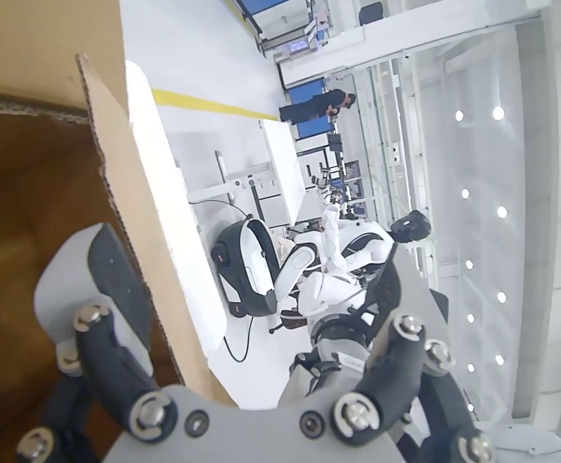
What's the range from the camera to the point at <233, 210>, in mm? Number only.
2433
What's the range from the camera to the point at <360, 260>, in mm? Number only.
1715
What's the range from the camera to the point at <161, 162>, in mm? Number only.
515
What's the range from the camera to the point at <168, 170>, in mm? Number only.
538
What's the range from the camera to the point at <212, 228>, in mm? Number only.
2060
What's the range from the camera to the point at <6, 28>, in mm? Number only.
114
